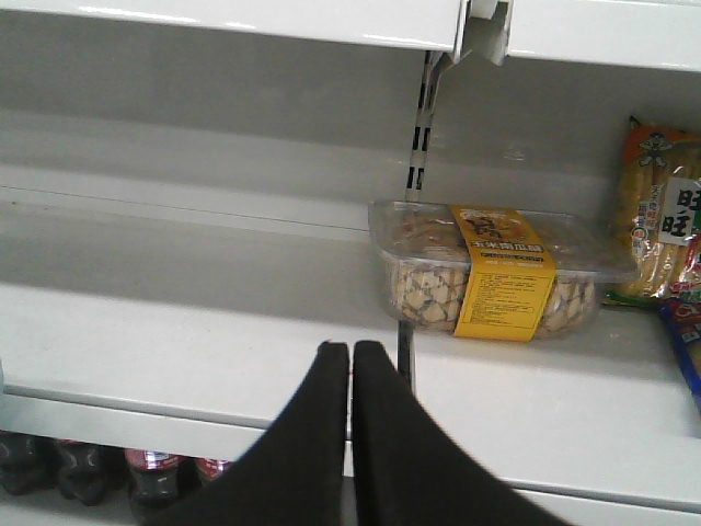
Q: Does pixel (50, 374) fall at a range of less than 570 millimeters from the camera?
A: yes
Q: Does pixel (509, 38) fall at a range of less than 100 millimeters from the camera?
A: no
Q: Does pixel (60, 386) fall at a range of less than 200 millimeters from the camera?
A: no
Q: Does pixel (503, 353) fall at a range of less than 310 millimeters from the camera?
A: no
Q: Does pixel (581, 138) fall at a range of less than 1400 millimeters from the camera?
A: yes
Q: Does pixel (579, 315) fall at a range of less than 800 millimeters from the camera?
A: yes
